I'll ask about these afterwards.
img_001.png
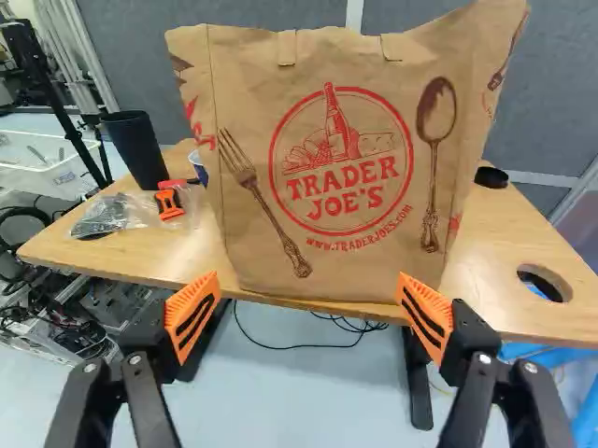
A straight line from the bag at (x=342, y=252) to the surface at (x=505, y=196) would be 517 mm long.
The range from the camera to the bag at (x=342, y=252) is 296 mm.
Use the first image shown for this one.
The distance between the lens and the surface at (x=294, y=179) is 269 mm.
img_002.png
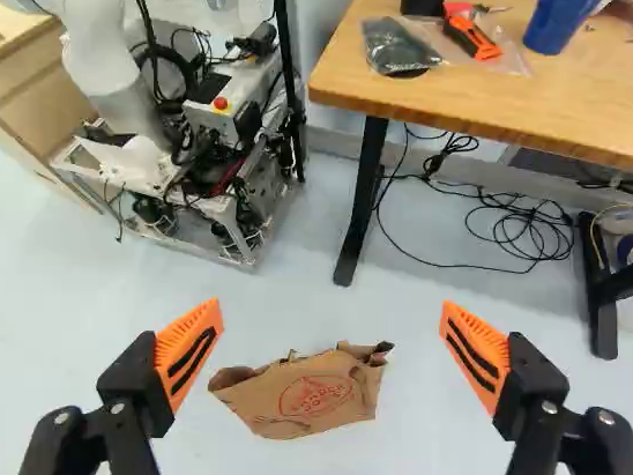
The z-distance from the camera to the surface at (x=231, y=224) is 687 mm.
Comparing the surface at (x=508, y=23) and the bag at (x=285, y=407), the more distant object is the bag at (x=285, y=407).
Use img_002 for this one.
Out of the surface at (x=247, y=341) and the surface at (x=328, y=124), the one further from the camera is the surface at (x=328, y=124).
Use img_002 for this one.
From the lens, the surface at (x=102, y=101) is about 561 mm away.
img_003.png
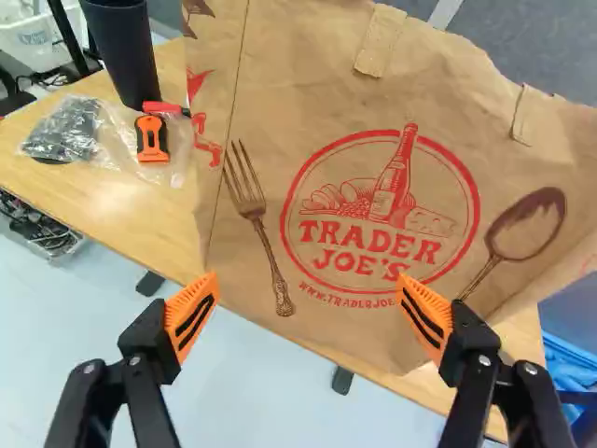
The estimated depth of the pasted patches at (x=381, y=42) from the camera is 140 mm.
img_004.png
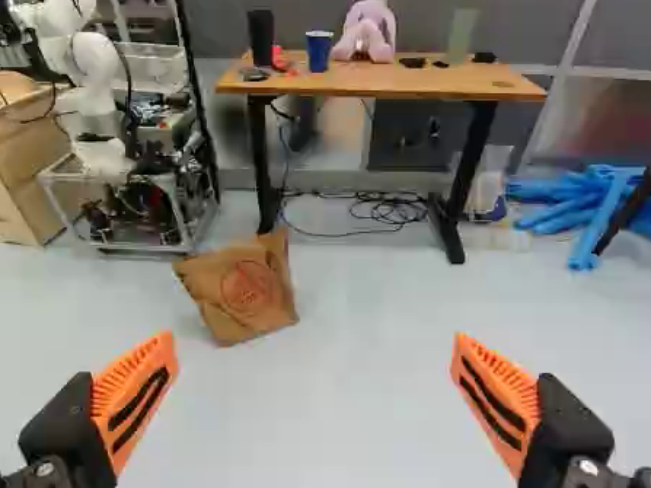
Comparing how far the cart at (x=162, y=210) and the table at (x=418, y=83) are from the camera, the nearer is the table.
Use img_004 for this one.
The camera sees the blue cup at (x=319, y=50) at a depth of 1213 mm.
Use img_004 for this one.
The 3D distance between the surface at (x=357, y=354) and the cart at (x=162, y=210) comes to 956 mm.
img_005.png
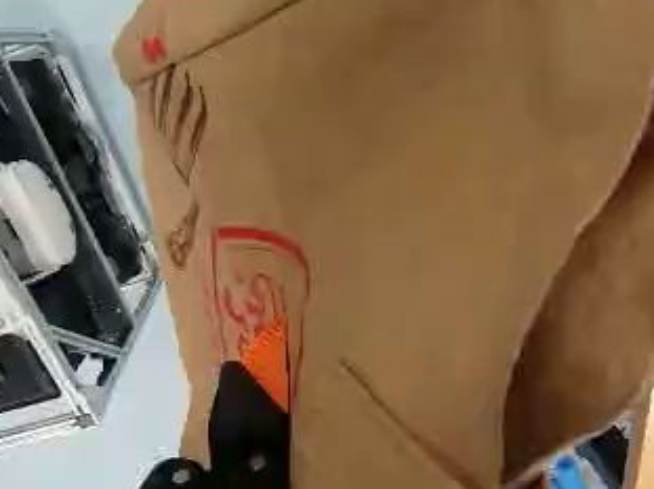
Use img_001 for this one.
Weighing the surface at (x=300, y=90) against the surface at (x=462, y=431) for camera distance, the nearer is the surface at (x=462, y=431).
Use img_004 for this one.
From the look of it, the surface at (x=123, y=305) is 1230 mm from the camera.
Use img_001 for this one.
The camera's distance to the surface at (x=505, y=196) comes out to 541 mm.
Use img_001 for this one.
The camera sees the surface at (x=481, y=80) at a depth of 208 mm.
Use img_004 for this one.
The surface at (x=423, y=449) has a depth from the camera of 903 mm.
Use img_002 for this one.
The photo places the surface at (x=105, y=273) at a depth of 966 mm.
